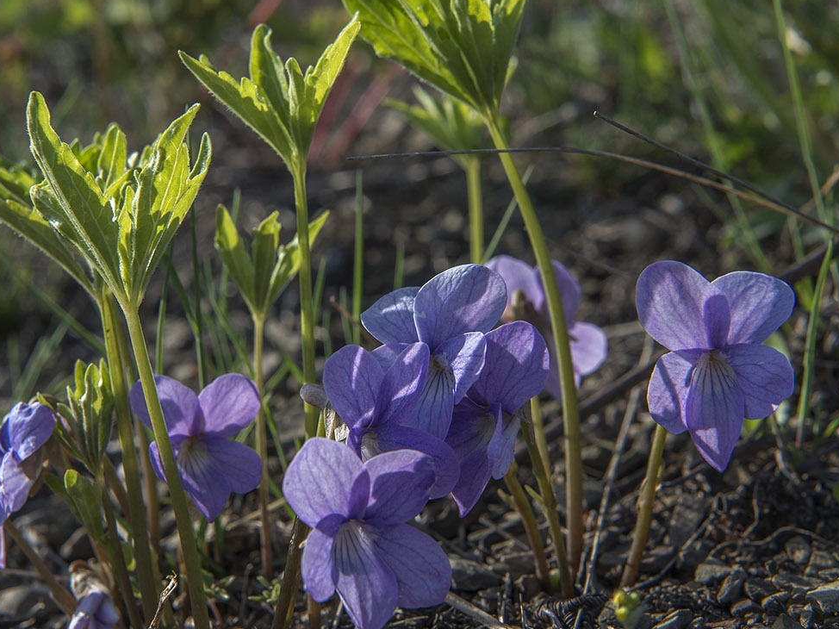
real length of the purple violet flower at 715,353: 2.6 centimetres
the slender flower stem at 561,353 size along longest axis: 6.6 centimetres
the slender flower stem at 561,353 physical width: 0.2 centimetres
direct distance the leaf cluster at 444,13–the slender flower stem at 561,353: 5.0 centimetres
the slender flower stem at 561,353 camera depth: 18.2 centimetres
